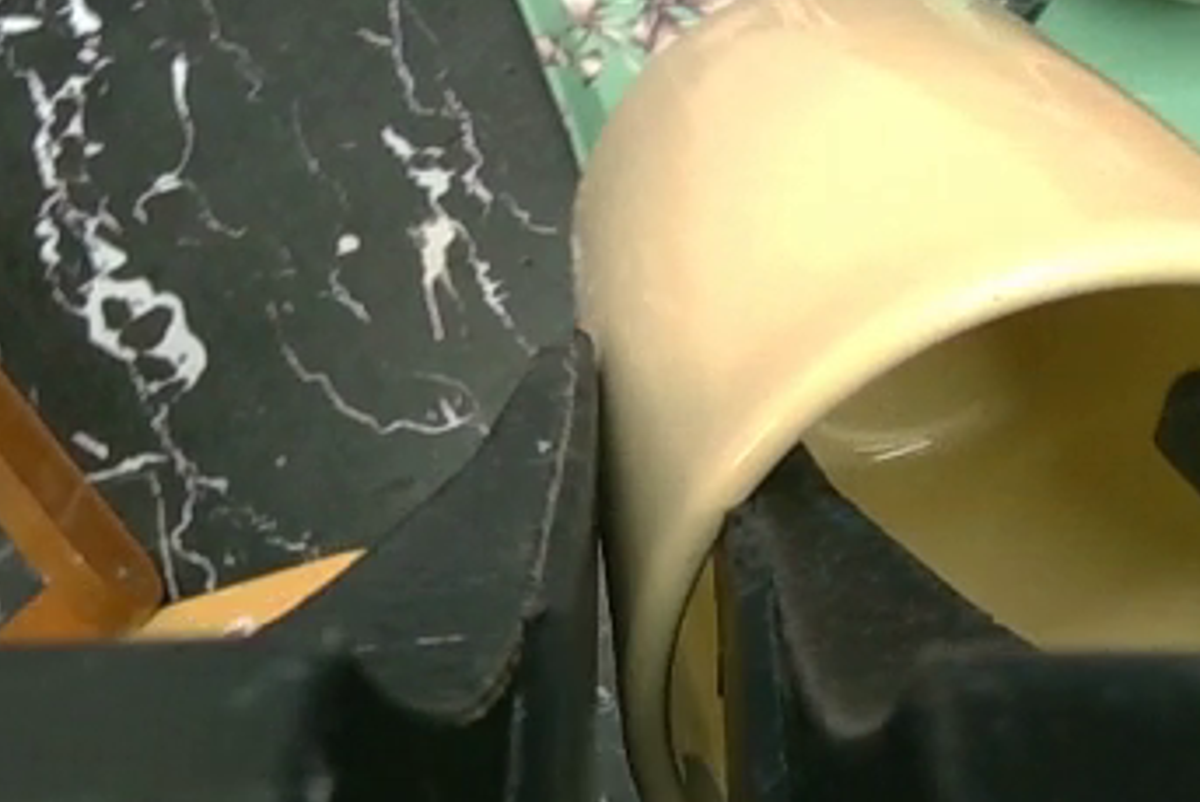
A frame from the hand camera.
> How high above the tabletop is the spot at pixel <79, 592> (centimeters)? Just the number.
3.8
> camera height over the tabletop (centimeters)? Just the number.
38.7
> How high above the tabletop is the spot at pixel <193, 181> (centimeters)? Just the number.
0.0
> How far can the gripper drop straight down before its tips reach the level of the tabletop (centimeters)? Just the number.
23.7
